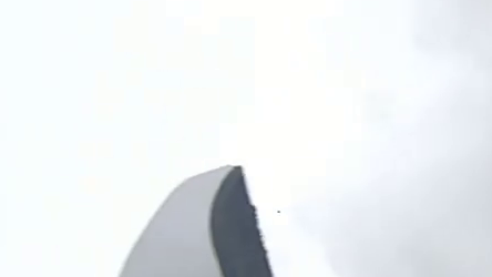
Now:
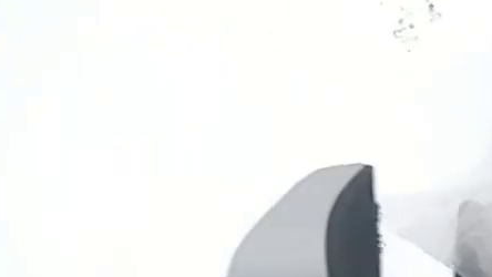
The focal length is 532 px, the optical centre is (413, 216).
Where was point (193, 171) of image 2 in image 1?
[72, 95]
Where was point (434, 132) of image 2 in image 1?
[373, 50]
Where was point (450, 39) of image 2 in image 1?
out of view
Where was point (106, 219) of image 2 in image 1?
out of view
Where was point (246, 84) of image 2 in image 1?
out of view
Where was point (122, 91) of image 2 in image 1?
out of view
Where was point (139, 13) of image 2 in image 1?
out of view
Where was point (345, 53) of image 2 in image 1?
out of view
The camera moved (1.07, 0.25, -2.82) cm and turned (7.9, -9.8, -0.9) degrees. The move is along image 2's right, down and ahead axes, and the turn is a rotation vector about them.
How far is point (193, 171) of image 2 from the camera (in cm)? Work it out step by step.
In image 1: (72, 95)
Lens distortion: too large to triangulate
Estimated depth ≈ 27.0 cm
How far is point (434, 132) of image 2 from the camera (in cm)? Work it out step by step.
In image 1: (373, 50)
Lens distortion: small
Without the rotation = (373, 50) rotated by (-7.9, 9.8, 0.9) degrees = (466, 128)
Parallax in x = 466 - 434 = 32 px
Pixels from centre = 466 - 413 = 53 px
Depth = (focal length × move right - pixels from centre × move ahead) / parallax = (532 × 1.07 - 53 × (-2.82)) / 32 = (569.24 - (-149.46)) / 32 = 718.7 / 32 = 22.5 cm
